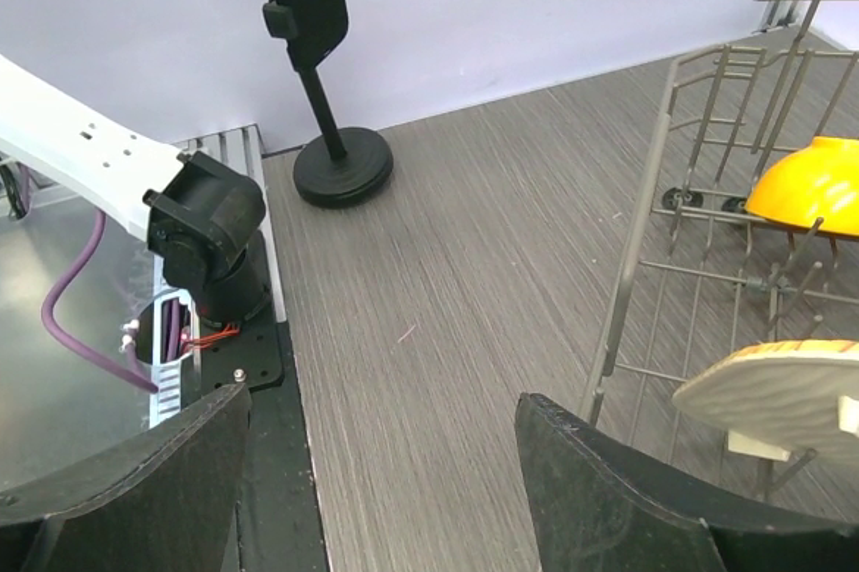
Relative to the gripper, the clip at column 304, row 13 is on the left.
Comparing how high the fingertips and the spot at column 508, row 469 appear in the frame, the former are higher.
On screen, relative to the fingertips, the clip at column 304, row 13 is higher.
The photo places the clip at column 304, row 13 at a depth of 452 millimetres.
